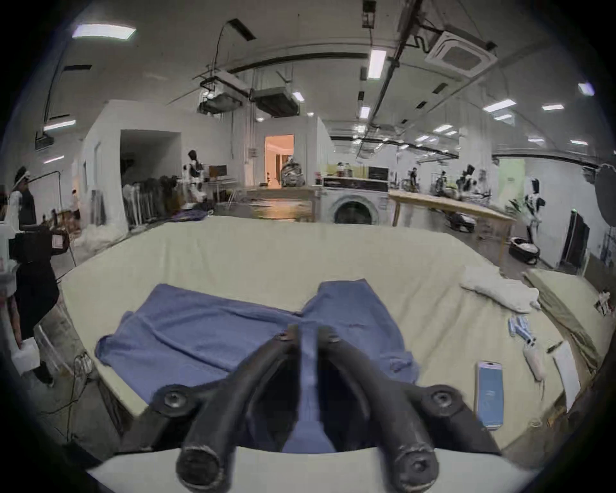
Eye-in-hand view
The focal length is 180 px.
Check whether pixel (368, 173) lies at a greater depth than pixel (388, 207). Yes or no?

yes

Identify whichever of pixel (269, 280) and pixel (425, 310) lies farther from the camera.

pixel (269, 280)

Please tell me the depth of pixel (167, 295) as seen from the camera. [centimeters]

40.2

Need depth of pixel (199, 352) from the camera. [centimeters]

26.9

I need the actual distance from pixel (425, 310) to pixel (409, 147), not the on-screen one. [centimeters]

886.8

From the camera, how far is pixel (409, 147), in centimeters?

662.1

